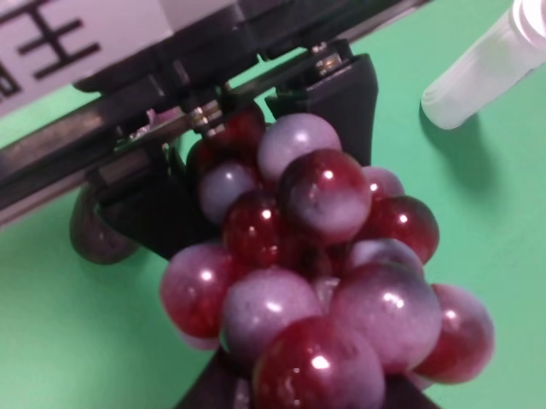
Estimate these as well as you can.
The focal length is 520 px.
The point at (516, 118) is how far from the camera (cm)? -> 41.8
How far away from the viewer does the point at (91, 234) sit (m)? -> 0.297
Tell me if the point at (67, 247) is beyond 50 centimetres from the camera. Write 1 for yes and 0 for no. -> 0
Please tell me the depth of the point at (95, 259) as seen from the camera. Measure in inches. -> 12.0
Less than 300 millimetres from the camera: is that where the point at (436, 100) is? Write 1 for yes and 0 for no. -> 0
